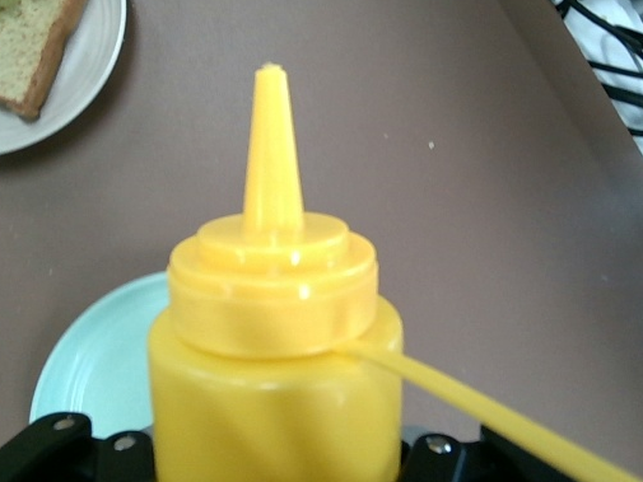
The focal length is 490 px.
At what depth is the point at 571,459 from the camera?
0.073 meters

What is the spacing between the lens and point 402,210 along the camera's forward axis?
1.200ft

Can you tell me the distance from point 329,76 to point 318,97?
0.68 inches

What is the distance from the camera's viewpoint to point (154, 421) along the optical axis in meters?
0.095

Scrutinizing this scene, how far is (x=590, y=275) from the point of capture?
38.6 cm

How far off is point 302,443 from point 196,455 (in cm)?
1.9

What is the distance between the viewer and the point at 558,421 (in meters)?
0.382

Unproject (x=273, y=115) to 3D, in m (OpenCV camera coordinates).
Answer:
(-0.009, -0.023, 0.087)

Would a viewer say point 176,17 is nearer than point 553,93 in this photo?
Yes

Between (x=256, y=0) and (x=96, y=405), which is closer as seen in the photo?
(x=96, y=405)

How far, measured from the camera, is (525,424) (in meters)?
0.080

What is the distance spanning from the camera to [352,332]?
88 millimetres

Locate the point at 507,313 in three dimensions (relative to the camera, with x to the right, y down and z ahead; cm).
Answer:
(14.3, 5.5, 37.7)

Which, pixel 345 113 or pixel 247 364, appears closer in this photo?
pixel 247 364

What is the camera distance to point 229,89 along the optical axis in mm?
349

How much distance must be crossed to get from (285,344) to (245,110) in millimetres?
294

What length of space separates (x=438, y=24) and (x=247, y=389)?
35.9 cm
